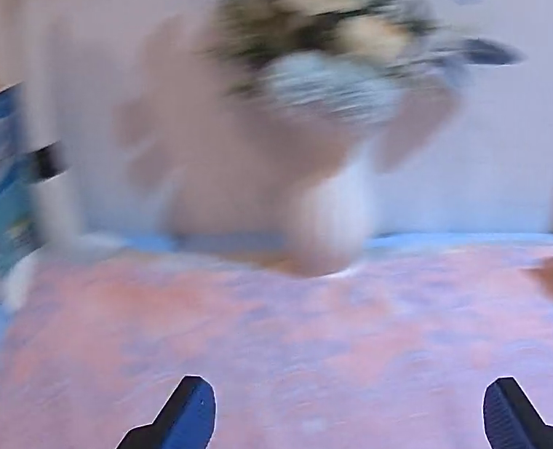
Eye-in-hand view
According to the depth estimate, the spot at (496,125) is 46 cm from the camera.
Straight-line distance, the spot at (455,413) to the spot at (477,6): 39 cm.
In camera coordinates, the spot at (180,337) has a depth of 36 cm.
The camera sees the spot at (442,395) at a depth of 30 cm.
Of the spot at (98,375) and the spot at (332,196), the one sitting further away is the spot at (332,196).
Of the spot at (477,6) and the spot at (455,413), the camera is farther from the spot at (477,6).
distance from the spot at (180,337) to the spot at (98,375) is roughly 8 cm
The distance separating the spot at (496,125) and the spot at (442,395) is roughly 32 cm.
